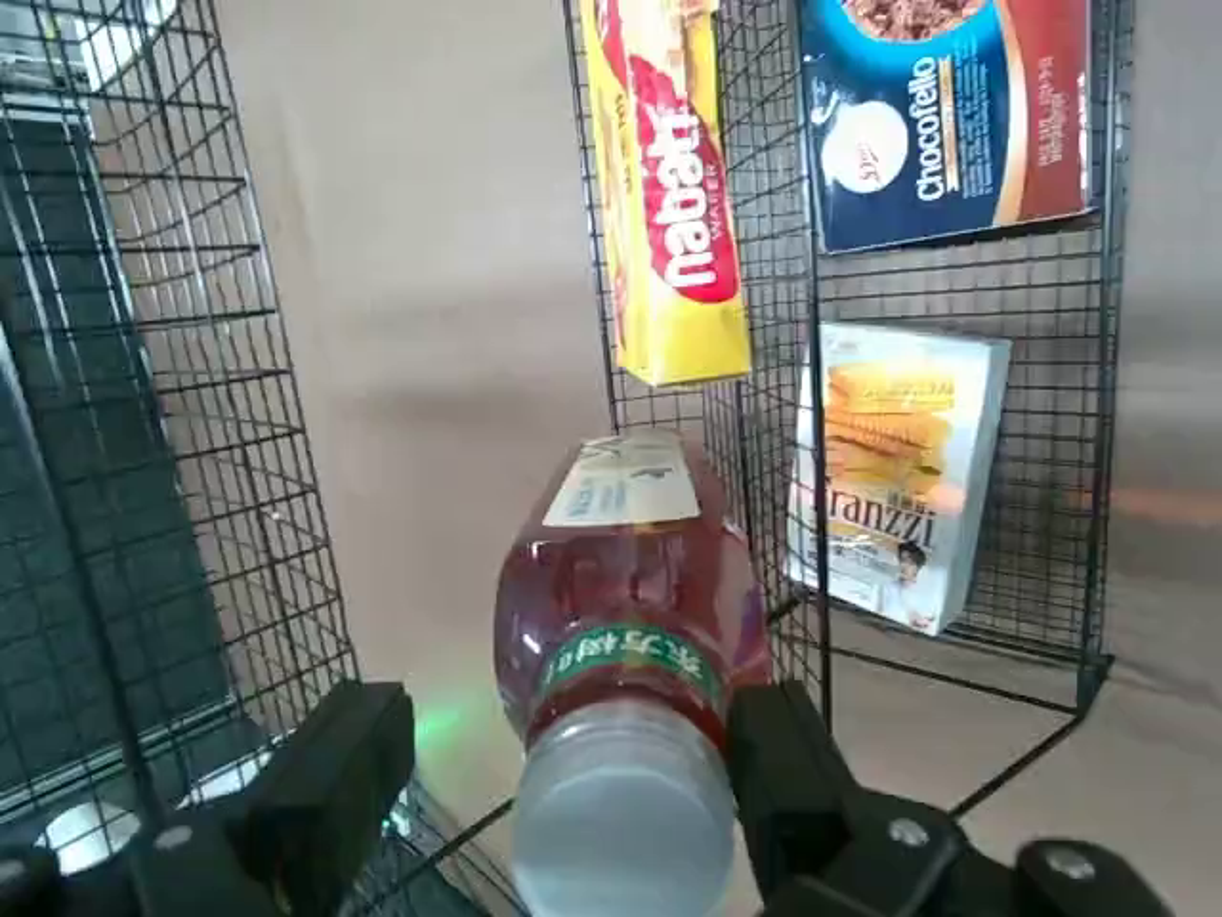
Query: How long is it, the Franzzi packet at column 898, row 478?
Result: about 16 centimetres
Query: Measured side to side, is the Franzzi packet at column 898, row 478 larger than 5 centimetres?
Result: yes
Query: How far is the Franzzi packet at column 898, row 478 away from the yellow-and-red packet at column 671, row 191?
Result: about 22 centimetres
